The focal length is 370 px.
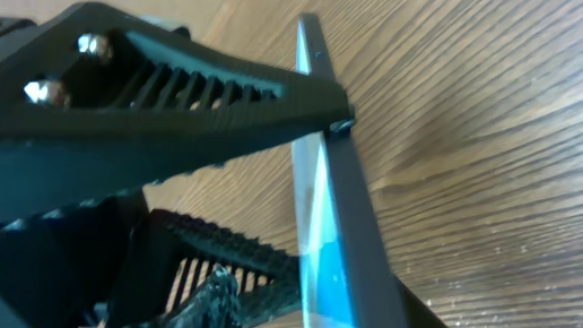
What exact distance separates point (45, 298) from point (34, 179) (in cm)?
5.1

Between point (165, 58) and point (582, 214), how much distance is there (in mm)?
186

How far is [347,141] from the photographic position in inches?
3.24

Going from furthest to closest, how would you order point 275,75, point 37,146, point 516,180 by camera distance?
1. point 516,180
2. point 275,75
3. point 37,146

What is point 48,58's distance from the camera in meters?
0.079

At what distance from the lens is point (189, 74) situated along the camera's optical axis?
0.096 m

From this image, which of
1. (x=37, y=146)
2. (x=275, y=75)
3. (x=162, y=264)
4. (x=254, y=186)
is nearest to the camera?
(x=37, y=146)

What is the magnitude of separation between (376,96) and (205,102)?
8.23 inches

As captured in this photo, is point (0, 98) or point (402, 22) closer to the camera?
point (0, 98)

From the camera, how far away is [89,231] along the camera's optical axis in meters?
0.125

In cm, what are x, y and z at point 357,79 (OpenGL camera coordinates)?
(5.4, 6.8, -29.4)

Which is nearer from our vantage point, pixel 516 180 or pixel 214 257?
pixel 214 257

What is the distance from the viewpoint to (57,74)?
7.6cm

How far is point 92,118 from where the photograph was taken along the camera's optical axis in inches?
2.68

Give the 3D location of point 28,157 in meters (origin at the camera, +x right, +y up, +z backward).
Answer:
(-0.045, 0.001, -0.064)

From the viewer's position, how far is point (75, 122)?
6.7cm

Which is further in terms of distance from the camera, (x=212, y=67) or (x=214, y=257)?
(x=214, y=257)

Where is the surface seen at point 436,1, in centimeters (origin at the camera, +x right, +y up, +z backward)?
(9.9, 11.1, -24.1)

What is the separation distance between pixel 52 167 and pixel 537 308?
20.4 centimetres

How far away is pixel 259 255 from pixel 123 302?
51 mm

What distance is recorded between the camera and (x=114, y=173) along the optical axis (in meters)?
0.071

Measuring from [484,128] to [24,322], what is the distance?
0.216 m

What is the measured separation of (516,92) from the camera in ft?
0.628
